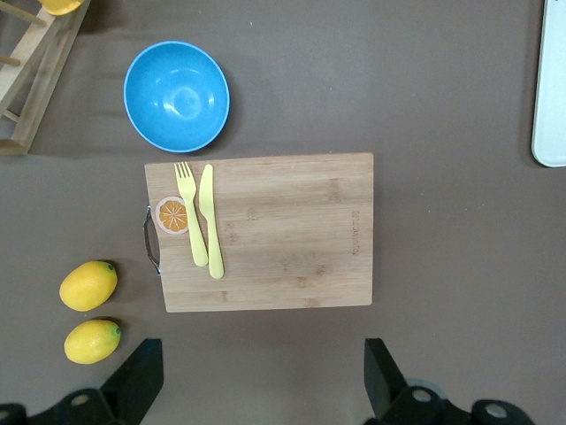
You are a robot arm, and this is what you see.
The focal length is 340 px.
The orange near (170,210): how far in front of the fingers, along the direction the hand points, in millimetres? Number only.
346
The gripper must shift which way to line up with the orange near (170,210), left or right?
left
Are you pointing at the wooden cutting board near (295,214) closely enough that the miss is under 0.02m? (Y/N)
N
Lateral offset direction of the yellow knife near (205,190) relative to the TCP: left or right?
left
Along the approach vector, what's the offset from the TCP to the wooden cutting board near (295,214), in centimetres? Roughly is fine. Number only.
35
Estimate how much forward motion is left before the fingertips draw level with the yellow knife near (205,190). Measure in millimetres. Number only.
341
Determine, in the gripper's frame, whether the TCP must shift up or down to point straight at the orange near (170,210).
up
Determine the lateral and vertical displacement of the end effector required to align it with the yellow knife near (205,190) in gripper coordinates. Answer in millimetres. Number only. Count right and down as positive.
[-107, -70]
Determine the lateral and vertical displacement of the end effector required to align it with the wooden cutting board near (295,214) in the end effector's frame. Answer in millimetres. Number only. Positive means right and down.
[24, -34]
